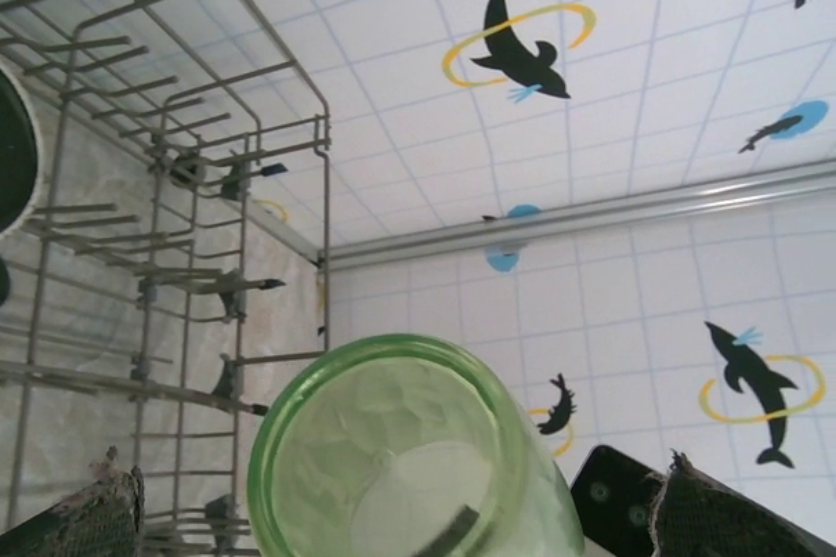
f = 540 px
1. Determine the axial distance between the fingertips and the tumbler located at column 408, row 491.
1.0 cm
